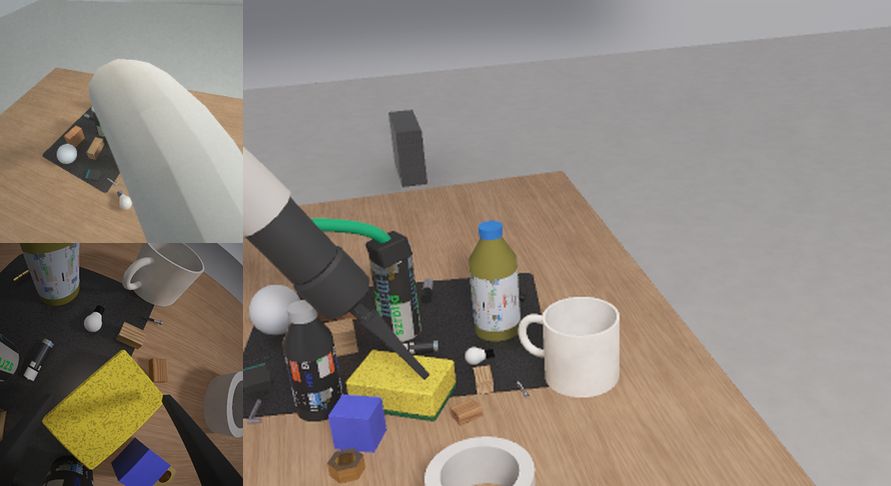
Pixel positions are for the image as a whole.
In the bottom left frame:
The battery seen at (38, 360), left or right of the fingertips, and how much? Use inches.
Something like 3 inches to the left.
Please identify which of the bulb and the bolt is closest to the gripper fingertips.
Closer one's the bulb.
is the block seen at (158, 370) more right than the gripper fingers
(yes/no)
Yes
